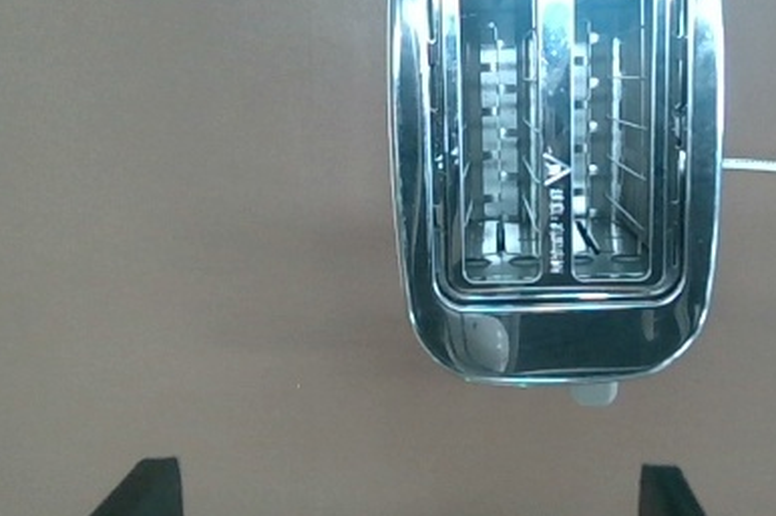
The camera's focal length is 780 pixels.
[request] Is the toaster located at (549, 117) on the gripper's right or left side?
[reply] Looks like right.
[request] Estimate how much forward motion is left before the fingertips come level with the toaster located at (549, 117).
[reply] 8.1 inches from the fingertips.
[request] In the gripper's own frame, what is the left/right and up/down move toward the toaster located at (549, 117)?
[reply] Move the gripper 2.0 inches right and 2.9 inches up.
